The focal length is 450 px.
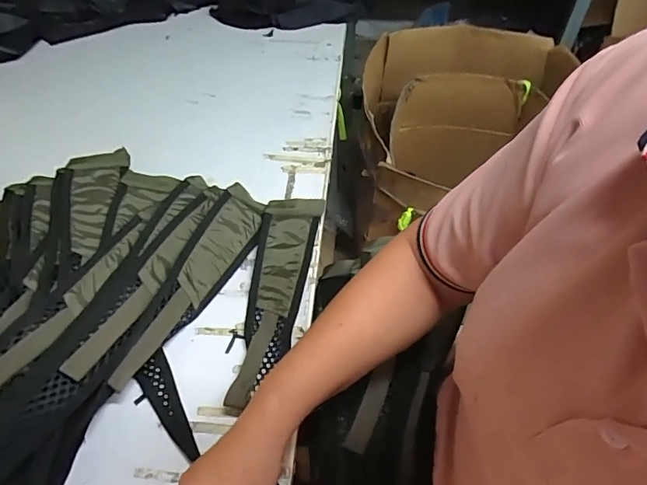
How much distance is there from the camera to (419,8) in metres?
2.227

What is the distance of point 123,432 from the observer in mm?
448

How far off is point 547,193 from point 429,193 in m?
0.657

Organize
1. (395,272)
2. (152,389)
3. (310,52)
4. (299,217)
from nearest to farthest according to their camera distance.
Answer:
(395,272)
(152,389)
(299,217)
(310,52)

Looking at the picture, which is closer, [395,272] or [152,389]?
[395,272]

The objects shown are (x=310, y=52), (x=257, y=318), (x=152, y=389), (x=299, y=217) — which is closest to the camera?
(x=152, y=389)

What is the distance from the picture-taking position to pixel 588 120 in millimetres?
241

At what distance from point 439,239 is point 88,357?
13.42 inches

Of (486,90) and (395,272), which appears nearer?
(395,272)

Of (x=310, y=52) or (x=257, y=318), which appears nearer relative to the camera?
(x=257, y=318)

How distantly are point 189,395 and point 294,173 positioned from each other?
34.7 centimetres

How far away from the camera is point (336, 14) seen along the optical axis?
1014 millimetres

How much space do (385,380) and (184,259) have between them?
263 mm

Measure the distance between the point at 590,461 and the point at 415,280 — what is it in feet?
0.684

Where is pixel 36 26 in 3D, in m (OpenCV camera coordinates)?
(-0.577, -0.434, 0.913)

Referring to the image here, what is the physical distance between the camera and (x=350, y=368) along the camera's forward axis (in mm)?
391

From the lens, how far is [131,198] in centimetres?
58.2

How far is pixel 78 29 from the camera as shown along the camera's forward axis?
3.071ft

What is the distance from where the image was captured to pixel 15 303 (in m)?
0.457

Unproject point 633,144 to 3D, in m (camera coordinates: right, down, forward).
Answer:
(0.148, -0.046, 0.216)

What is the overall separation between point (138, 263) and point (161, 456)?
210 mm

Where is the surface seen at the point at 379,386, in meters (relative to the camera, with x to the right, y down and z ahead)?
(0.060, 0.153, 0.481)

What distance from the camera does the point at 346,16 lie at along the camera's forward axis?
1023 millimetres
